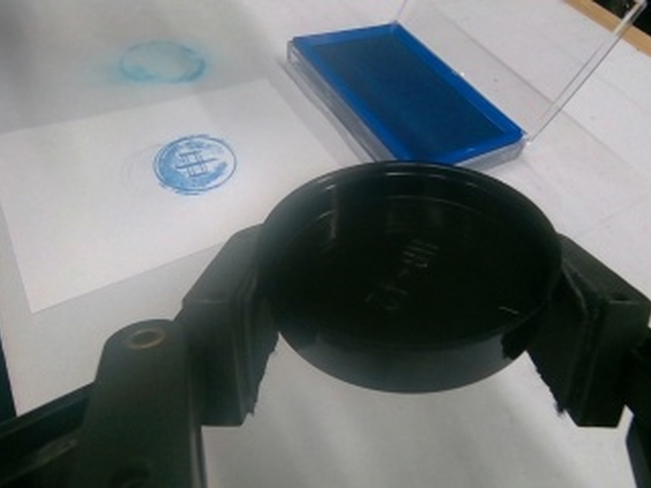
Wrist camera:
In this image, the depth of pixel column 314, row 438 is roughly fifteen centimetres.
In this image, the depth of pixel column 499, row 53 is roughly thirty-four centimetres.
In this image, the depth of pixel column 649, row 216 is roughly twenty-four centimetres.
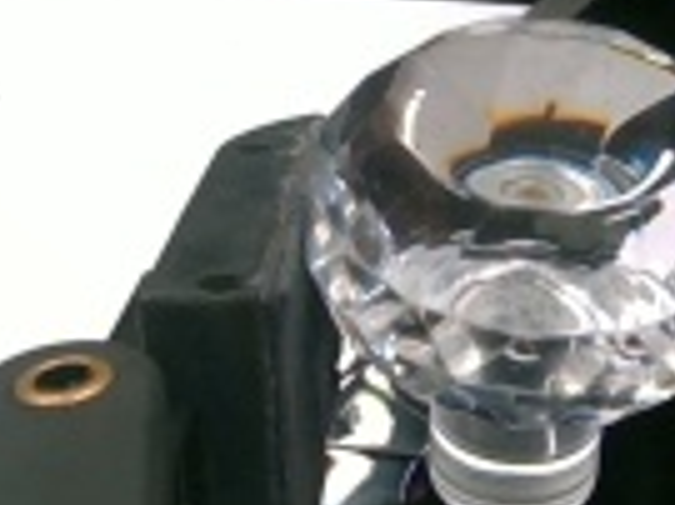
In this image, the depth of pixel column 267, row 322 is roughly eight centimetres.
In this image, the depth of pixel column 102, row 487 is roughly seven centimetres.
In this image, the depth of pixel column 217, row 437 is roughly eight centimetres.
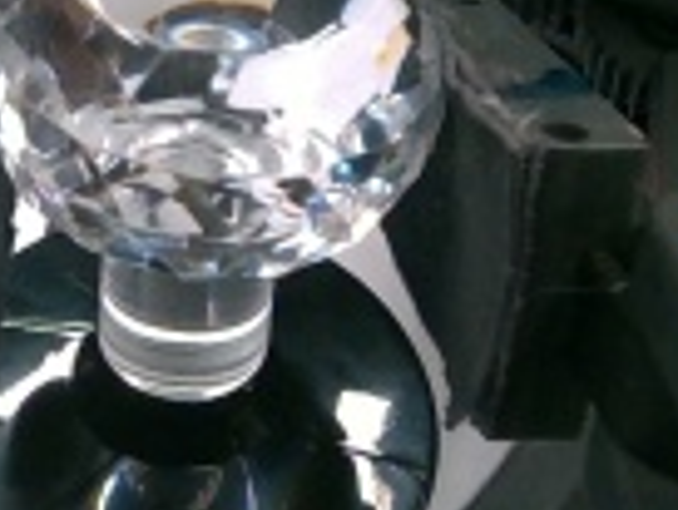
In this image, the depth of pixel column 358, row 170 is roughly eight centimetres.
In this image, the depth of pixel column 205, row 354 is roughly ten centimetres.
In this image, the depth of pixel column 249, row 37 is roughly seven centimetres.
